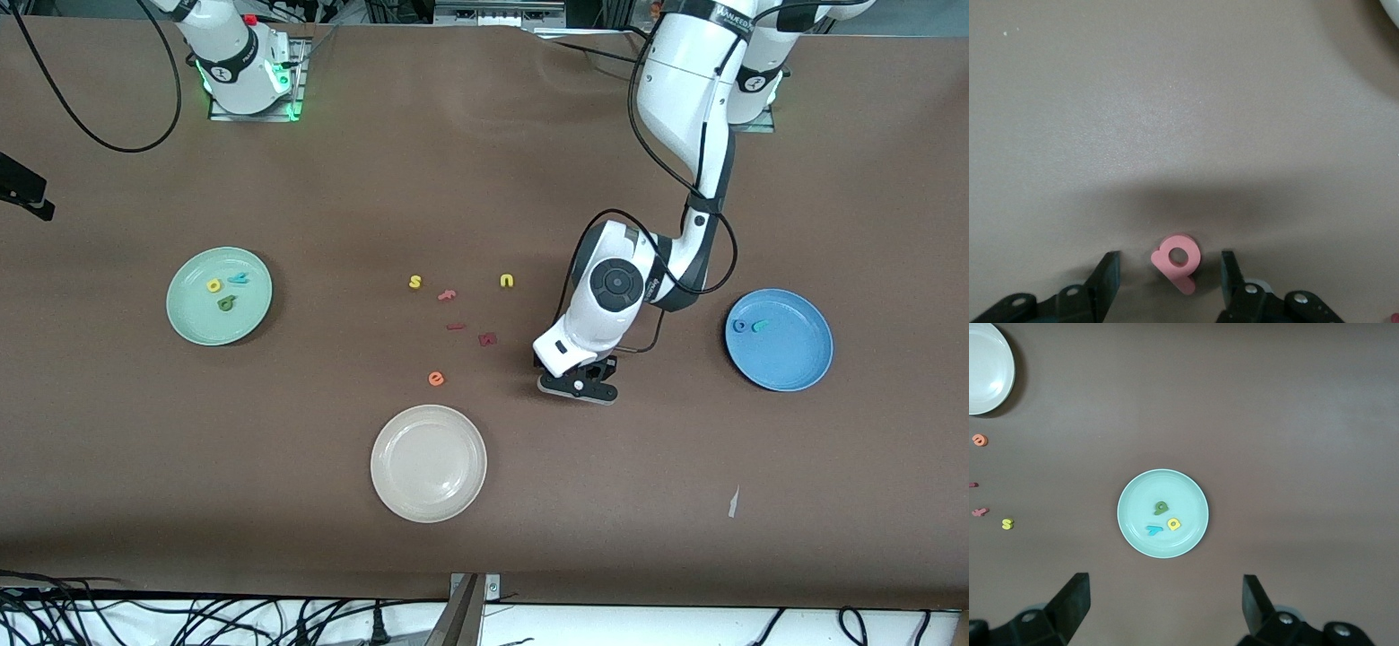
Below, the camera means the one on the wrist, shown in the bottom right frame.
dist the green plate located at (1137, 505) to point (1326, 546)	17.4 in
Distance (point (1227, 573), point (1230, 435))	12.4 in
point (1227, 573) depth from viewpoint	23.8 in
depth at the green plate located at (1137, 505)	22.9 in
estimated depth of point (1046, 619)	4.2 in
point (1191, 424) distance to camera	22.2 in
